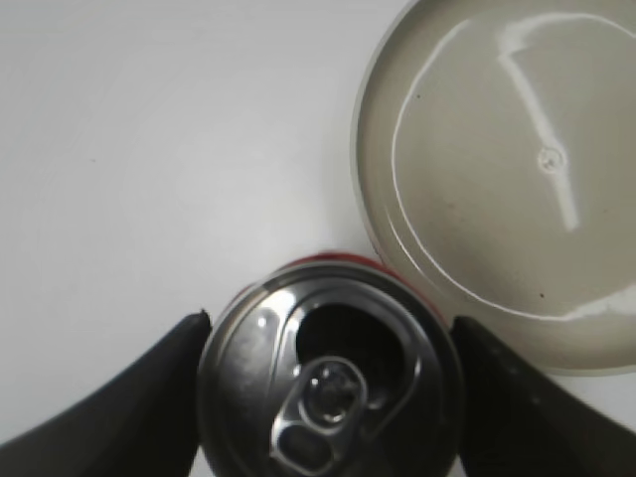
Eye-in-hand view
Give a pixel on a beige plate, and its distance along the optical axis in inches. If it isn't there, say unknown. (477, 179), 9.3 in
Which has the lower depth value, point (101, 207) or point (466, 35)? point (466, 35)
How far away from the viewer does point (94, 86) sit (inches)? 11.1 in
